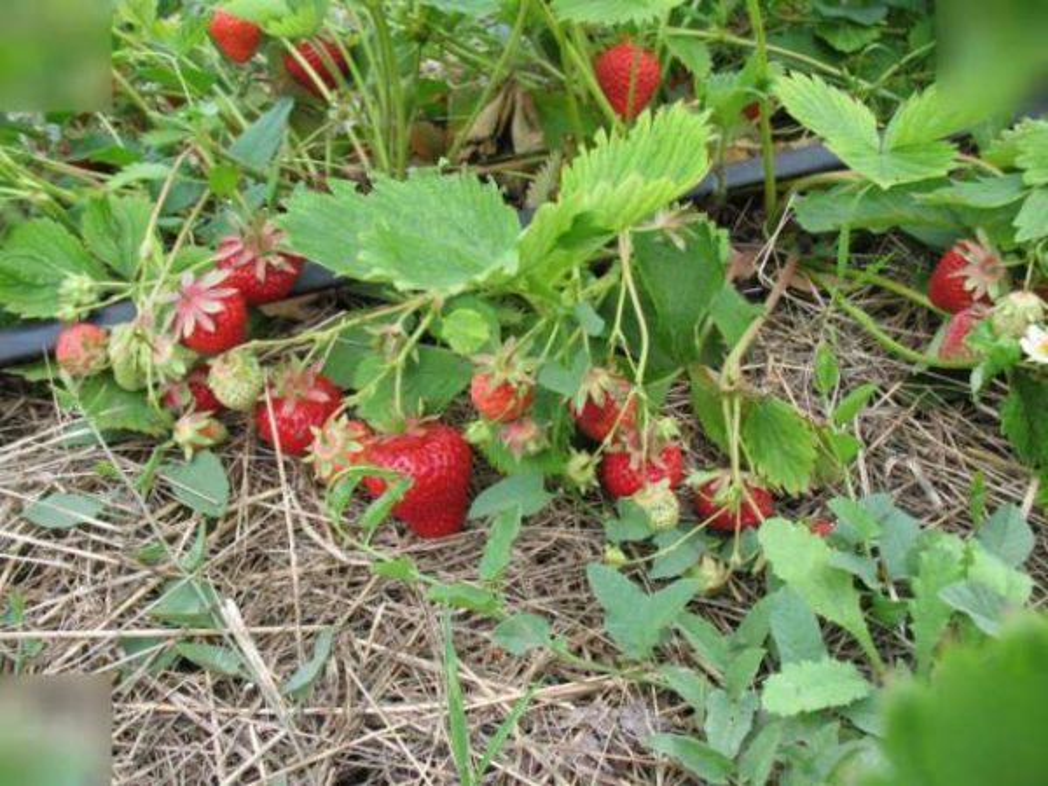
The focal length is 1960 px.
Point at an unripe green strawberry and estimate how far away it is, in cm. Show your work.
Pixel: (130, 355)
Endpoints: (126, 324), (133, 390)
Size in pixels = sqrt((133 - 126)^2 + (390 - 324)^2) = 66 px
Physical size: about 2.4 cm
Depth = focal length * physical size / size in pixels = 1960 * 2.4 / 66 = 71.3 cm
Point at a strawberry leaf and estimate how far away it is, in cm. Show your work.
Pixel: (409, 231)
Endpoints: (280, 222), (516, 238)
Size in pixels = sqrt((516 - 280)^2 + (238 - 222)^2) = 237 px
Physical size: about 7.7 cm
Depth = focal length * physical size / size in pixels = 1960 * 7.7 / 237 = 63.7 cm
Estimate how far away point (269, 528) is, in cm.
70.8
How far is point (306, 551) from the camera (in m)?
0.697
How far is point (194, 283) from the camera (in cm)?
71.7
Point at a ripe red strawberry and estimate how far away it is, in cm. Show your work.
Pixel: (428, 475)
Endpoints: (407, 428), (453, 533)
Size in pixels = sqrt((453 - 407)^2 + (533 - 428)^2) = 115 px
Physical size: about 4.0 cm
Depth = focal length * physical size / size in pixels = 1960 * 4.0 / 115 = 68.2 cm
